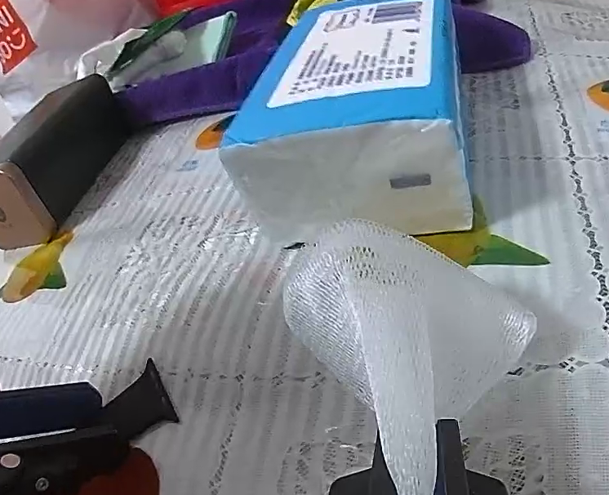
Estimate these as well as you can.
Which has the larger depth value, the spot at pixel 42,290 or the purple cloth at pixel 244,69?
=> The purple cloth at pixel 244,69
Depth reading at the spot at pixel 20,267 (cm)? Round it. Spell it out.
=> Thirty-one centimetres
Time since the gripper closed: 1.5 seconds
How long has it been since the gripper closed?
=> It has been 1.5 seconds since the gripper closed.
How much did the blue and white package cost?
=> Can't tell from the photo.
Depth comparison between the spot at pixel 569,38 and the spot at pixel 598,144: which is farther?
=> The spot at pixel 569,38
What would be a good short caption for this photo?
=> Gripper holding white mesh on a cluttered table
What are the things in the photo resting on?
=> A patterned tablecloth
